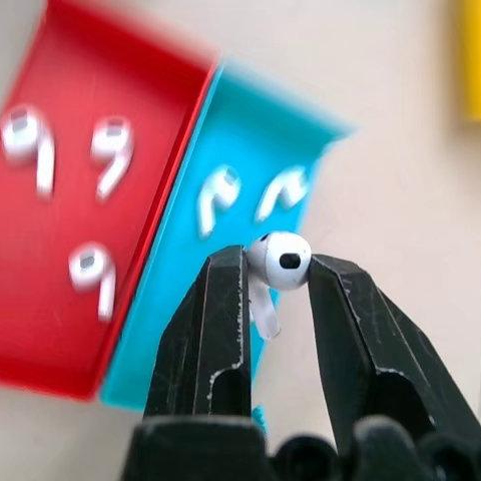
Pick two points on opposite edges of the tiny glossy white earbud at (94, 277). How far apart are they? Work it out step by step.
Physical size ≈ 3.4 cm
Edge pixels: (82, 246), (110, 319)
Size in the image = √((110 − 82)² + (319 − 246)²) = 78 px
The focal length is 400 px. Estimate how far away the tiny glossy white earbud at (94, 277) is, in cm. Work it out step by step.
Depth = focal length × physical size ÷ size in the image = 400 × 3.4 ÷ 78 = 17.4 cm
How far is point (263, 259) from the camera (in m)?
0.096
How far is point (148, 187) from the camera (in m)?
0.188
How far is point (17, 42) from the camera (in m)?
0.174
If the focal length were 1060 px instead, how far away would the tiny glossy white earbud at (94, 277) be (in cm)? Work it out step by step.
Depth = focal length × physical size ÷ size in the image = 1060 × 3.4 ÷ 78 = 46.2 cm
